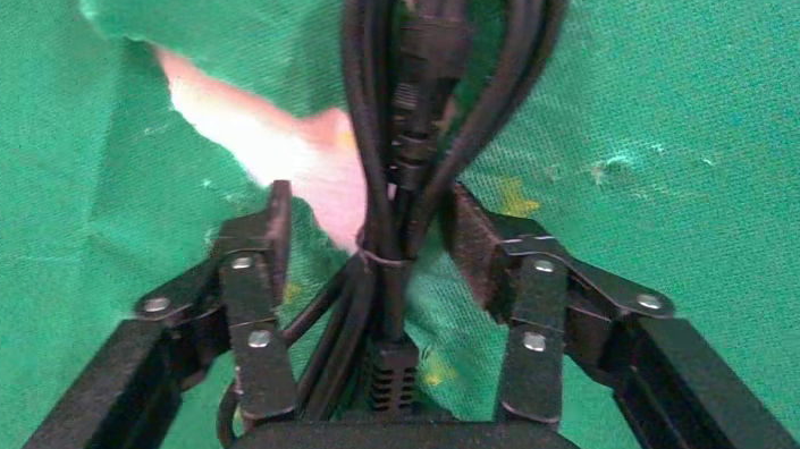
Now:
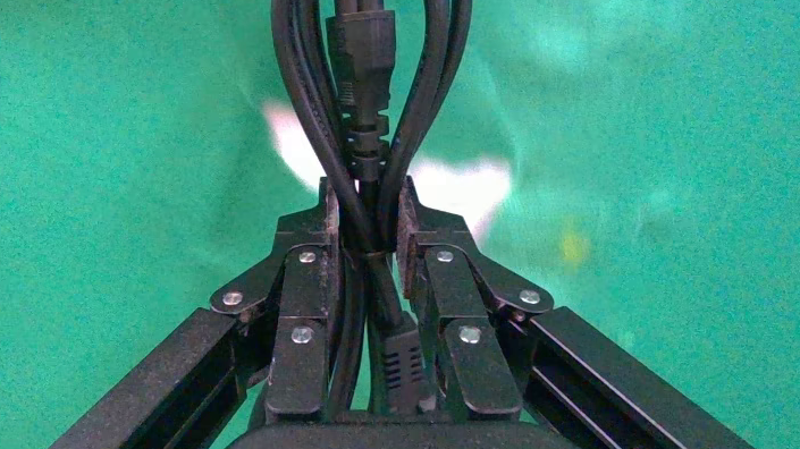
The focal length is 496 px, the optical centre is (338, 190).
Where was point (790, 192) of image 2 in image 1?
out of view
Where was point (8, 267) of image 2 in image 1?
out of view
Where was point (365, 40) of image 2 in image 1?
moved
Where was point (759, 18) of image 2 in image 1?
out of view
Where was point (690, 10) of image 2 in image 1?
out of view
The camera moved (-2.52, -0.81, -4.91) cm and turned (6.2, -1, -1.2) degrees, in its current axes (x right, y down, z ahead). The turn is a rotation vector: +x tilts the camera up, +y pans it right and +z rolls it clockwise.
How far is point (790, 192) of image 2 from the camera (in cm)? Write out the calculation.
In image 1: out of view, so can't triangulate
Estimated depth ≈ 17.8 cm
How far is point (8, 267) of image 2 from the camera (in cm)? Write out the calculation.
In image 1: out of view, so can't triangulate
Estimated depth ≈ 26.6 cm
